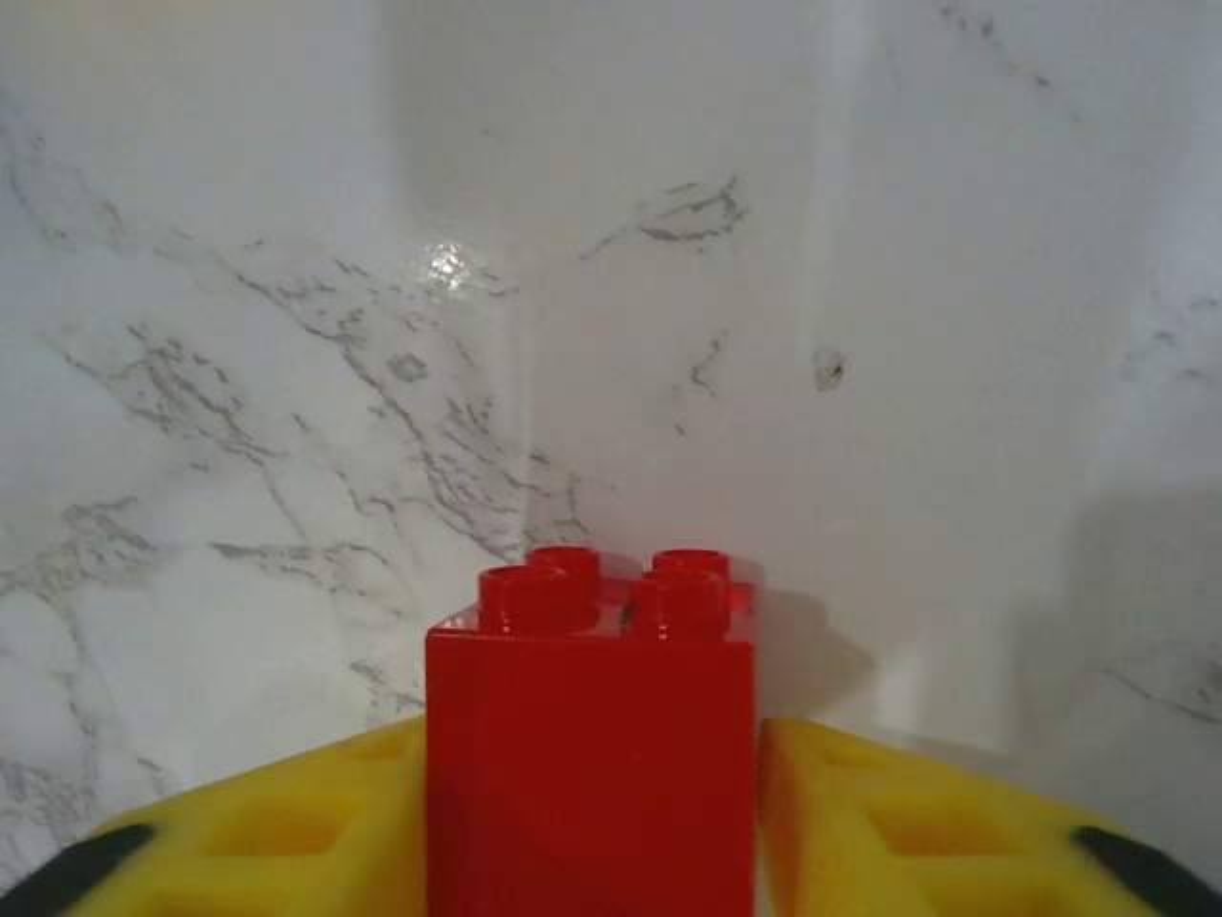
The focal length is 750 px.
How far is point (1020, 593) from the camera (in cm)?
9.0
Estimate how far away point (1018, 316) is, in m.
0.090
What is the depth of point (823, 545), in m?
0.095
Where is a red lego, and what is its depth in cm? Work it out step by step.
Position in the image: (592, 721)
Edge pixels: (428, 731), (755, 731)
Span in pixels = 755 − 428 = 327 px
Real span ≈ 3.1 cm
Distance = focal length × real span / span in pixels = 750 × 3.1 / 327 = 7.1 cm
